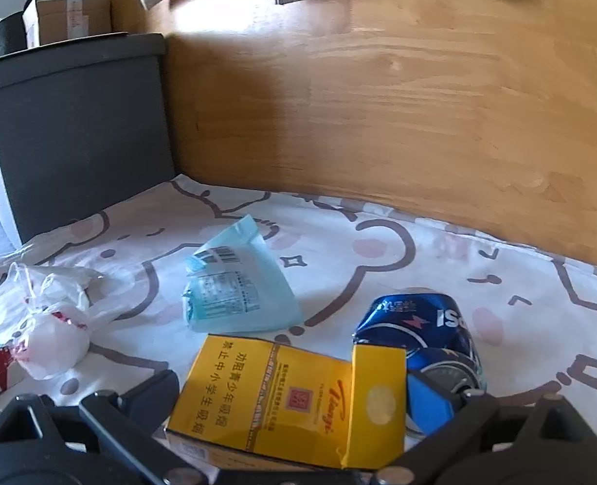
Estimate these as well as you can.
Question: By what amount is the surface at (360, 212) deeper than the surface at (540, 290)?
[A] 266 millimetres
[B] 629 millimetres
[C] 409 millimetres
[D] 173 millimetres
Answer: [D] 173 millimetres

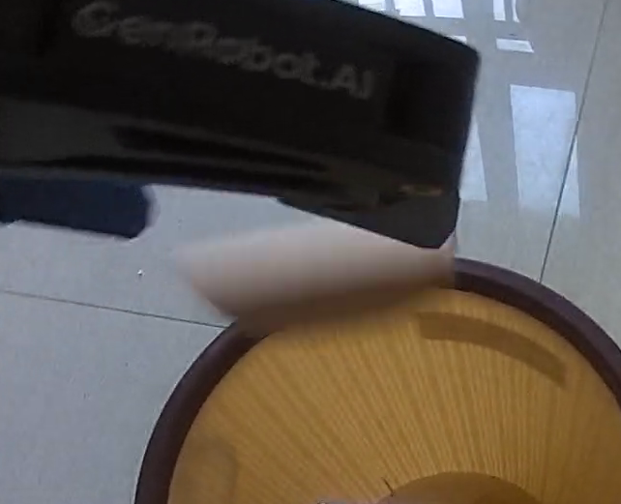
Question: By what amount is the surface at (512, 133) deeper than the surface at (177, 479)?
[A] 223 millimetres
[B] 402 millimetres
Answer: [B] 402 millimetres

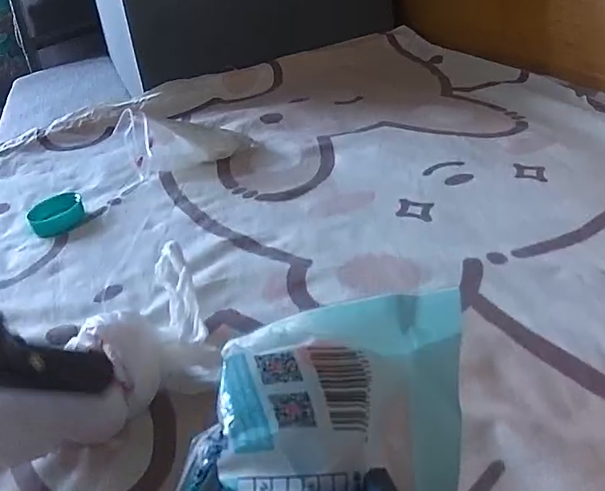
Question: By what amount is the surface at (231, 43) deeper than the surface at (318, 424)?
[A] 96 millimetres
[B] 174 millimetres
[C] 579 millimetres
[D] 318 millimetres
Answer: [C] 579 millimetres

